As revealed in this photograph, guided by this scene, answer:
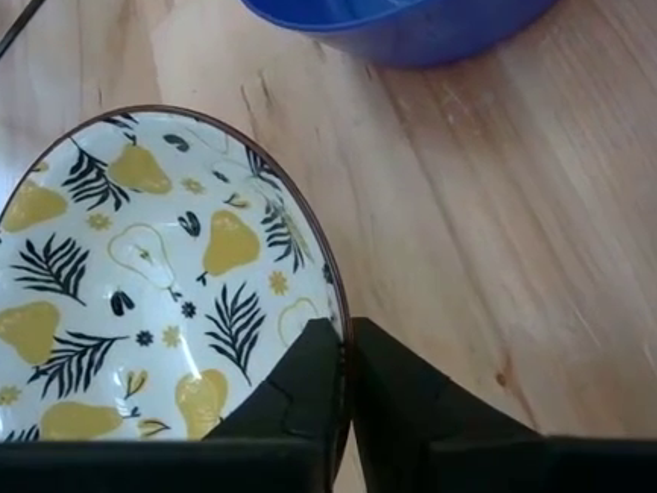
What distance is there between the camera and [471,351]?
134 millimetres

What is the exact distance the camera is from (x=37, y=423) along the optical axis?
13.7 cm

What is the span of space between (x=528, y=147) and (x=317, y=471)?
4.80 inches

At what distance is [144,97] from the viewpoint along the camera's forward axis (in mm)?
242

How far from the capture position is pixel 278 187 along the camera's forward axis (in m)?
0.109

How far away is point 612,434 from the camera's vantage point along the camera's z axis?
0.113 meters

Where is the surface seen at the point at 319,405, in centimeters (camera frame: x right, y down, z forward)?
(-0.1, 2.2, 6.6)

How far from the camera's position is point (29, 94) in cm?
31.8

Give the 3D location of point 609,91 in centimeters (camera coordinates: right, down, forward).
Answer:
(7.0, -3.9, 12.8)

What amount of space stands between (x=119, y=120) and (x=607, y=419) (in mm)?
136

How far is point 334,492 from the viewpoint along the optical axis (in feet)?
0.480

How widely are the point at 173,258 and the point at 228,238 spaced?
20mm

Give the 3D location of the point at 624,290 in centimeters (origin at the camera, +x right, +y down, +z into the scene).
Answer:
(6.8, 1.0, 11.7)

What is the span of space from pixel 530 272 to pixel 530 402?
1.29 inches

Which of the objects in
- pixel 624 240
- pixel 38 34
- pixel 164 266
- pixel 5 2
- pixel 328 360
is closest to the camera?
pixel 328 360

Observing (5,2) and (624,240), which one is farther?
(5,2)

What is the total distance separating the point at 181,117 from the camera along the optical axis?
0.378 feet

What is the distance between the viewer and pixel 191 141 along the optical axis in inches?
4.70

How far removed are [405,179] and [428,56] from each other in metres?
0.036

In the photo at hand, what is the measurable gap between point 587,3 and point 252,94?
4.67 inches

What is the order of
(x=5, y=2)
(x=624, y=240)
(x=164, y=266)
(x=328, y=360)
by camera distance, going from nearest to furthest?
(x=328, y=360) → (x=624, y=240) → (x=164, y=266) → (x=5, y=2)

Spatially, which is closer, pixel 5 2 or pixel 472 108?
pixel 472 108

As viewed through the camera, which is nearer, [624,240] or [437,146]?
[624,240]
